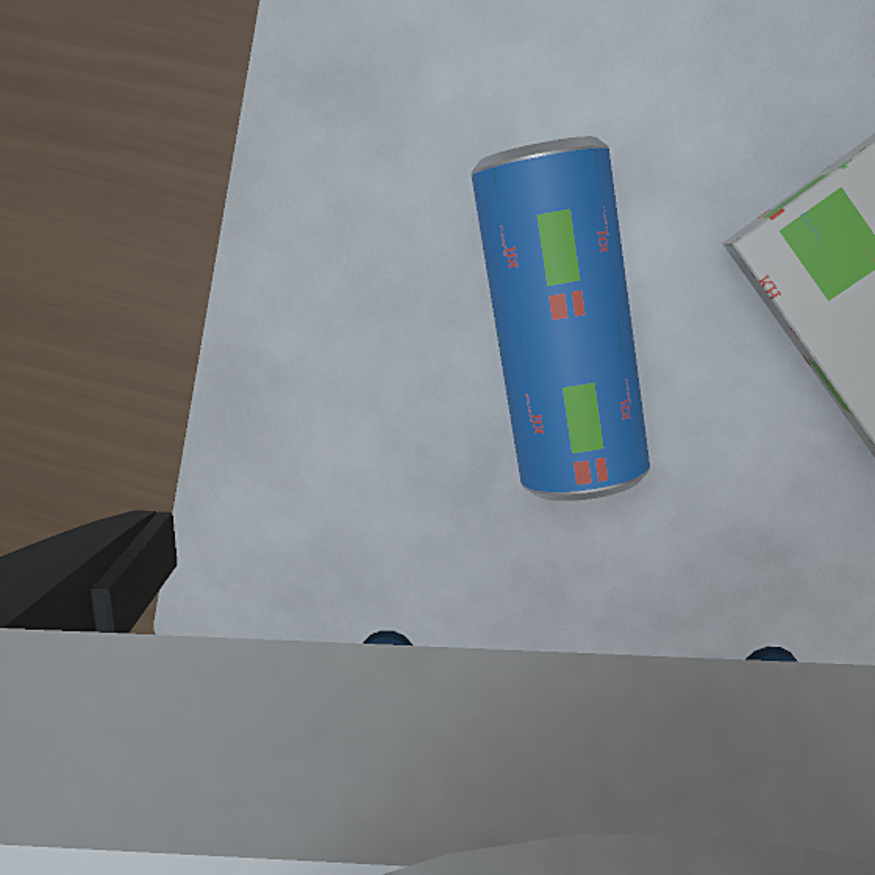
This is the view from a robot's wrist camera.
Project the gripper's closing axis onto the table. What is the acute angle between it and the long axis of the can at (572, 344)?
79 degrees.
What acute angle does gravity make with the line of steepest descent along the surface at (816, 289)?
90 degrees.
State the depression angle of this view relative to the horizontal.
73 degrees.
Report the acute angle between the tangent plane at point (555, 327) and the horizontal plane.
3 degrees.
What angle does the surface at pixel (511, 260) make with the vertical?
57 degrees.
